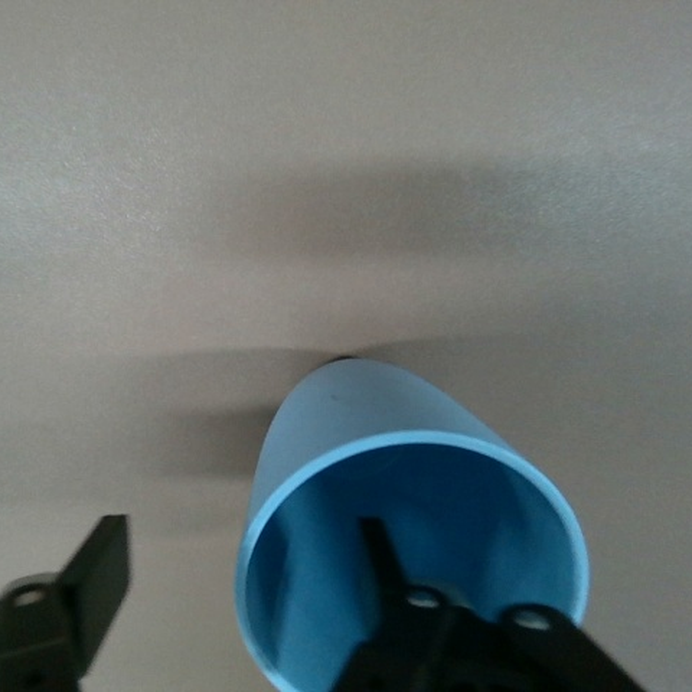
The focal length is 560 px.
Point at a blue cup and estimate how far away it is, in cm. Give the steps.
Position in the image: (365, 440)
Edge pixels: (240, 551), (537, 469)
Apparent size = sqrt((537 - 240)^2 + (551 - 469)^2) = 308 px
Actual size: about 6.1 cm
Depth = focal length * actual size / apparent size = 560 * 6.1 / 308 = 11.1 cm
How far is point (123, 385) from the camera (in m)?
0.213
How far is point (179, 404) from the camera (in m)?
0.215
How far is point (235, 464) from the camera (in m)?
0.221
